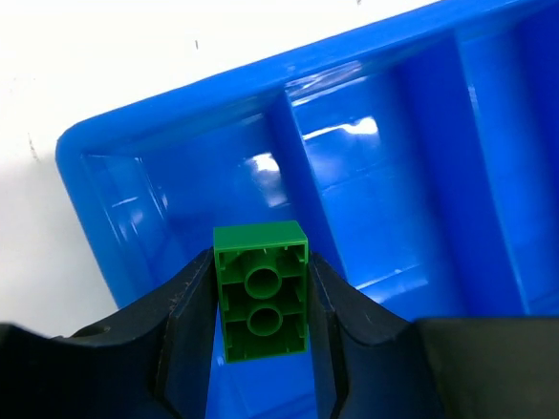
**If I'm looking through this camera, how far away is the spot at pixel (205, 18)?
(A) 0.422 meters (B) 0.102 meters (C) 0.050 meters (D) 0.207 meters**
(D) 0.207 meters

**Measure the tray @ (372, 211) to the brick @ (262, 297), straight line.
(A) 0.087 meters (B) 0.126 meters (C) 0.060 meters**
(B) 0.126 meters

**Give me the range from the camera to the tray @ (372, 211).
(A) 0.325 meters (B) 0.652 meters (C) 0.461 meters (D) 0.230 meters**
(D) 0.230 meters

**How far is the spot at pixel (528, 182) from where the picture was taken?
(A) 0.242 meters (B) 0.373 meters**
(A) 0.242 meters

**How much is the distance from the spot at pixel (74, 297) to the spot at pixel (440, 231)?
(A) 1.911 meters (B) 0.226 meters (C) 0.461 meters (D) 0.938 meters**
(B) 0.226 meters

